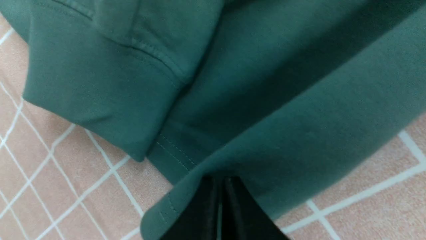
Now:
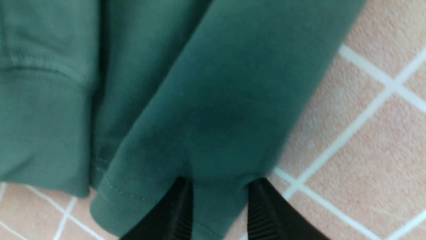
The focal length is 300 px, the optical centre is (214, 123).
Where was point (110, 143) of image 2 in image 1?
[179, 127]
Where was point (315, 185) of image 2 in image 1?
[333, 221]
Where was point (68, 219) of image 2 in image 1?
[111, 174]
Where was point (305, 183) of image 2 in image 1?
[325, 216]
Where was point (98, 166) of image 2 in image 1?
[158, 141]
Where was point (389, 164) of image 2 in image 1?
[401, 225]
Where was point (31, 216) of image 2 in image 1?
[81, 161]
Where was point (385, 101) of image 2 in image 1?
[416, 174]
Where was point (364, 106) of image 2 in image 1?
[397, 172]
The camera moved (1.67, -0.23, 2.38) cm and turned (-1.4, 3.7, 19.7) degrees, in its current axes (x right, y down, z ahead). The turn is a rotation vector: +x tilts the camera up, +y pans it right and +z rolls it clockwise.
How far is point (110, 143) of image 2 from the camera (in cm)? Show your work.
Same point in image 1: (179, 127)
Lens distortion: small
With the camera's turn undone = (179, 127) rotated by (1.4, -3.7, -19.7) degrees = (162, 135)
Parallax in x = 162 - 110 = 52 px
Pixels from centre = 162 - 214 = -52 px
Depth = (focal length * move right - pixels from centre * move ahead) / parallax = (300 * 1.67 - (-52) * 2.38) / 52 = (501 - (-123.76)) / 52 = 624.76 / 52 = 12.0 cm
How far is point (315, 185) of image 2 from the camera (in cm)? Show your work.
Same point in image 1: (333, 221)
Lens distortion: small
With the camera's turn undone = (333, 221) rotated by (1.4, -3.7, -19.7) degrees = (335, 170)
Parallax in x = 335 - 315 = 20 px
Pixels from centre = 335 - 214 = 121 px
Depth = (focal length * move right - pixels from centre * move ahead) / parallax = (300 * 1.67 - 121 * 2.38) / 20 = (501 - 287.98) / 20 = 213.02 / 20 = 10.7 cm
